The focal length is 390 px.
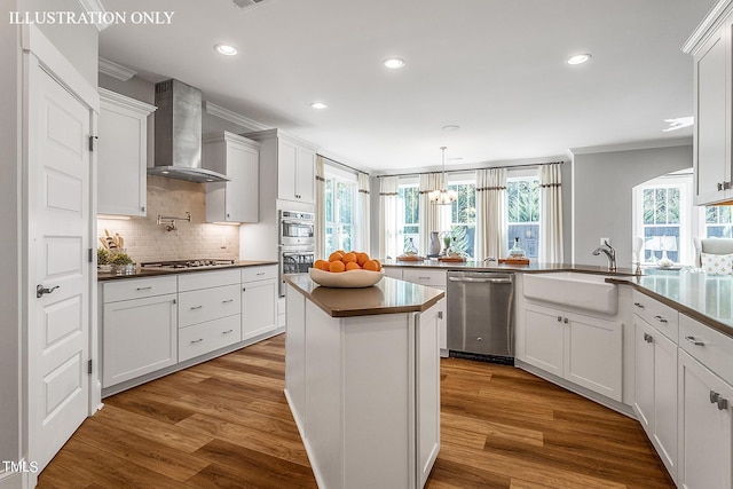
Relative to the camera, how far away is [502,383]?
3156 mm

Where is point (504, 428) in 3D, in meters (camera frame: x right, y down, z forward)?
(0.84, 1.13, 2.35)

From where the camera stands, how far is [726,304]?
1.64 meters

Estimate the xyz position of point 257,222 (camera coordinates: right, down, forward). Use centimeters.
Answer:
(-136, -27, 479)

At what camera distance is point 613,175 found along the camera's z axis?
6145 mm

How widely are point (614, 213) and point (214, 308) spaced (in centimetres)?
605

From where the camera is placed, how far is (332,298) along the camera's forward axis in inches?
66.6

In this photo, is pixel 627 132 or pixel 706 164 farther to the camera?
pixel 627 132

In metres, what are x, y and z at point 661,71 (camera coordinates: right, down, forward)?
(2.67, -1.57, 3.49)

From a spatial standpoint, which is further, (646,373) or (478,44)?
(478,44)

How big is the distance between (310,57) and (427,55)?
0.97 m

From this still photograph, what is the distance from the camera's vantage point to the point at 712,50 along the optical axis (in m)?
2.14

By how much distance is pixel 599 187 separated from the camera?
623 cm

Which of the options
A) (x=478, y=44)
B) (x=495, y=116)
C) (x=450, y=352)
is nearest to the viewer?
(x=478, y=44)

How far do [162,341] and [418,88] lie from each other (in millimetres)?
3342

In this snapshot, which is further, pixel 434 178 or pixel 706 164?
pixel 434 178

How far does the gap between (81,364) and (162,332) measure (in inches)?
31.8

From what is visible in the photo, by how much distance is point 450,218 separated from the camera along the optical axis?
7.88 m

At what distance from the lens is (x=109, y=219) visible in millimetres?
3414

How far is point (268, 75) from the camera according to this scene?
3568 mm

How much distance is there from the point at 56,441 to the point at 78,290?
0.84m

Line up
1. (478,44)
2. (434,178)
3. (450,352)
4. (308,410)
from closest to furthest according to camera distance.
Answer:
(308,410), (478,44), (450,352), (434,178)

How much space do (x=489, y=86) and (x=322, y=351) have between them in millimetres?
3279
